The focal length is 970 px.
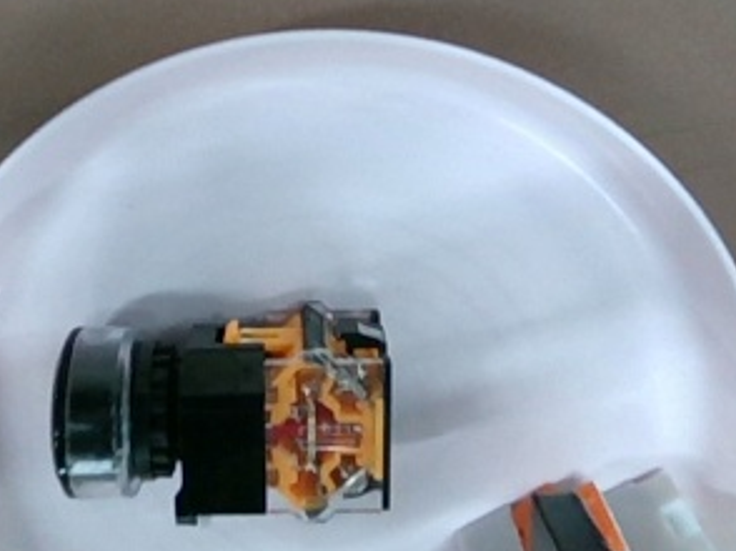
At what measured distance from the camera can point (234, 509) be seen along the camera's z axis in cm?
20.4

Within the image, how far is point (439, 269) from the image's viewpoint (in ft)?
0.72

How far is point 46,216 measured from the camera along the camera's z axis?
207mm

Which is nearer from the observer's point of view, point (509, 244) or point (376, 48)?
point (376, 48)

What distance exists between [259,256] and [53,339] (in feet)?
0.17

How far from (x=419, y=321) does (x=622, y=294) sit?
45mm

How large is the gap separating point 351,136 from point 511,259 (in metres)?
0.04

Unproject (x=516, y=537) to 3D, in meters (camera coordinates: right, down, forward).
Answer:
(0.034, 0.059, 0.231)

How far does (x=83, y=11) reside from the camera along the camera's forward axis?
0.652 ft

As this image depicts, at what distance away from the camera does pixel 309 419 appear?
0.661 ft

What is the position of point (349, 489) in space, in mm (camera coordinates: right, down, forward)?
(-4, 43, 205)

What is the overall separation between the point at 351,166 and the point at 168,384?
60mm

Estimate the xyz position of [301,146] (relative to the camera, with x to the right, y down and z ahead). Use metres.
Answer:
(-0.014, -0.028, 0.207)

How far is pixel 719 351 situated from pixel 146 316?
12.7 centimetres

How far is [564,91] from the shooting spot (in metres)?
0.19

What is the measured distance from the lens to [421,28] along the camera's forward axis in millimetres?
204

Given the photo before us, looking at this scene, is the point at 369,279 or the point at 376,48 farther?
the point at 369,279

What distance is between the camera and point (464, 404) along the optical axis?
0.23 meters

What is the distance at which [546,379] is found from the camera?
9.00 inches

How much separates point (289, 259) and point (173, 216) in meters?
0.03
